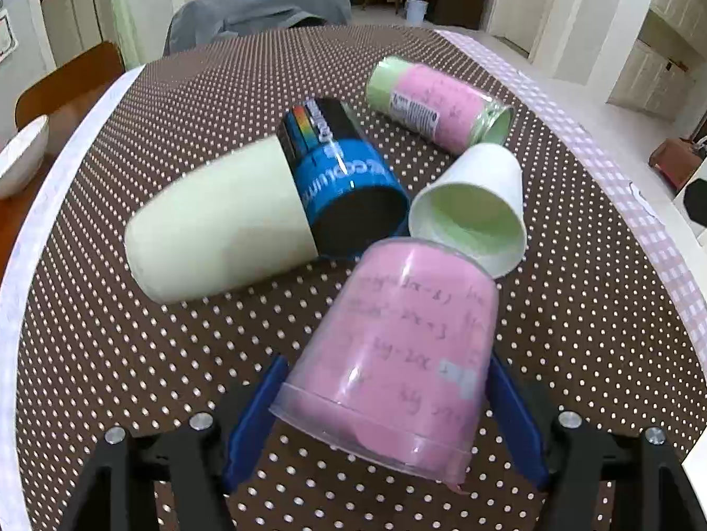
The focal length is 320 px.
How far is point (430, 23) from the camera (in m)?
2.967
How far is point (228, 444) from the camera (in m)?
0.064
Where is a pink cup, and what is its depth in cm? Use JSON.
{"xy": [387, 383], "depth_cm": 8.1}
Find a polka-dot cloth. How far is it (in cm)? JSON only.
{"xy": [329, 526], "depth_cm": 12.5}
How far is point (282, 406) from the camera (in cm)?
8.7
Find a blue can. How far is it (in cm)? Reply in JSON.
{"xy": [355, 203], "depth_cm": 17.4}
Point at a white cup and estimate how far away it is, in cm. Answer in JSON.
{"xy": [230, 225], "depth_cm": 14.3}
